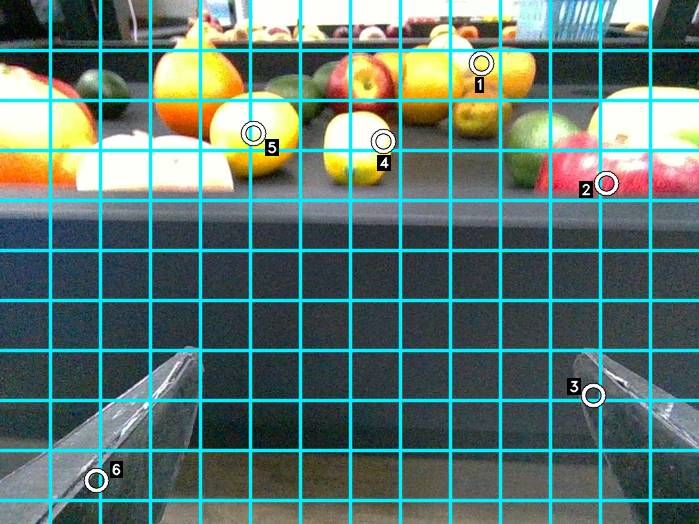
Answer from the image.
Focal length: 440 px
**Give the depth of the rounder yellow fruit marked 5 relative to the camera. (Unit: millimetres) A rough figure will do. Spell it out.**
Three hundred fifty-eight millimetres.

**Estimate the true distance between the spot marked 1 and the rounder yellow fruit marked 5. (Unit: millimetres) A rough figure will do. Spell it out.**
Three hundred seventy millimetres.

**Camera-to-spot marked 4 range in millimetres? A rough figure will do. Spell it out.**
Three hundred sixty-three millimetres.

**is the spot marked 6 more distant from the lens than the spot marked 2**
Nope.

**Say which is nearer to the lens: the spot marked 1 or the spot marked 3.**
The spot marked 3.

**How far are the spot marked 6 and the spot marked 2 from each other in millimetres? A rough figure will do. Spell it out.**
Two hundred forty millimetres.

